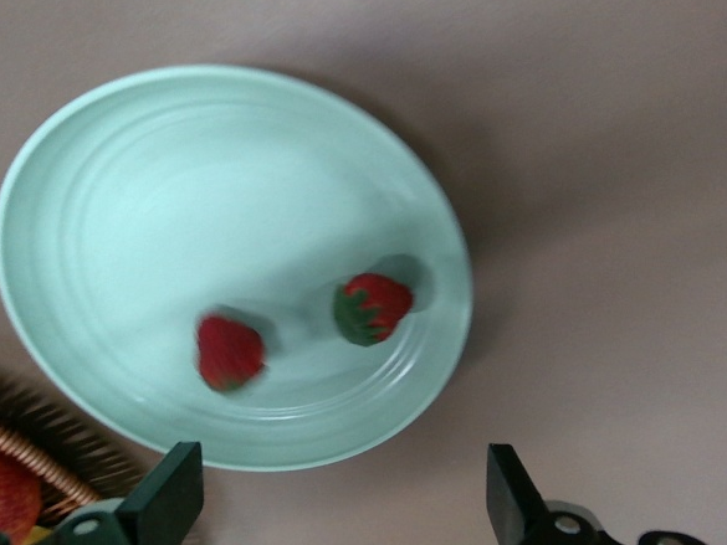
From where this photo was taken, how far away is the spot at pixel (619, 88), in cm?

18.7 centimetres.

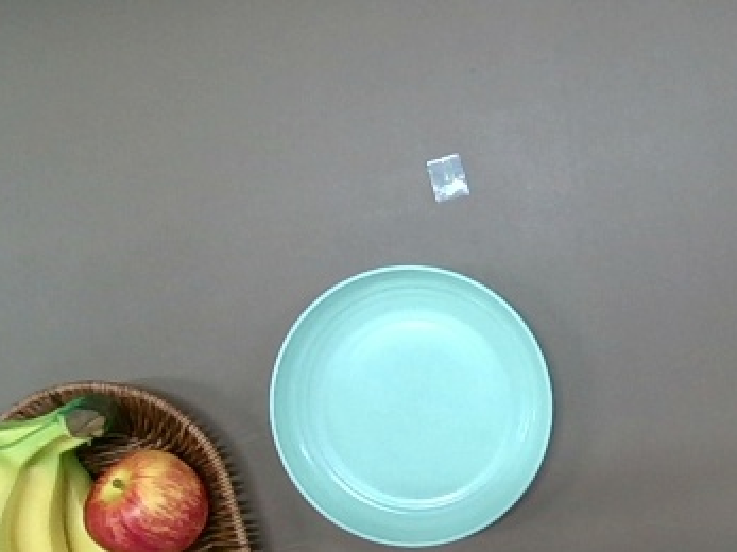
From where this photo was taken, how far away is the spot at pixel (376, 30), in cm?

60.7 centimetres.

